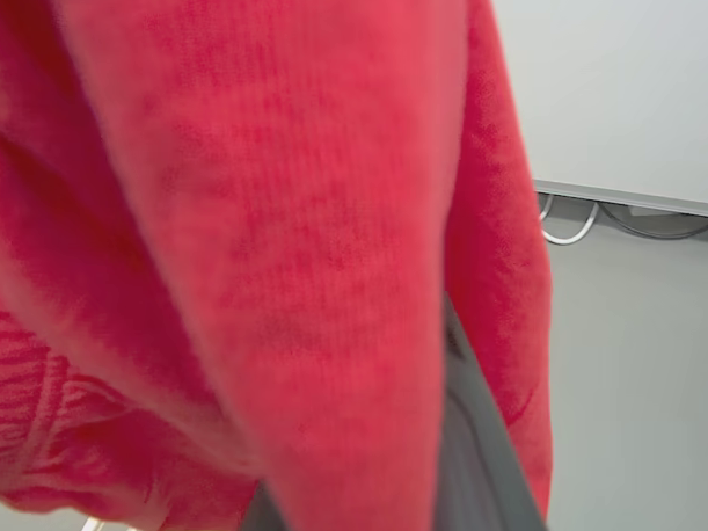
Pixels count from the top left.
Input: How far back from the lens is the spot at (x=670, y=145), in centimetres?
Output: 60.0 cm.
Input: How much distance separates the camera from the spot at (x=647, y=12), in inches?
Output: Its depth is about 20.2 in.
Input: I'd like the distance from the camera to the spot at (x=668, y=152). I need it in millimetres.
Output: Looks like 608 mm.
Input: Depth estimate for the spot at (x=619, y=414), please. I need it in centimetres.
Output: About 56.3 cm.
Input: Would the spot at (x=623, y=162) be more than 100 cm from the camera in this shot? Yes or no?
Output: No.
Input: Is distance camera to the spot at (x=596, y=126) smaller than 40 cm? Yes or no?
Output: No.
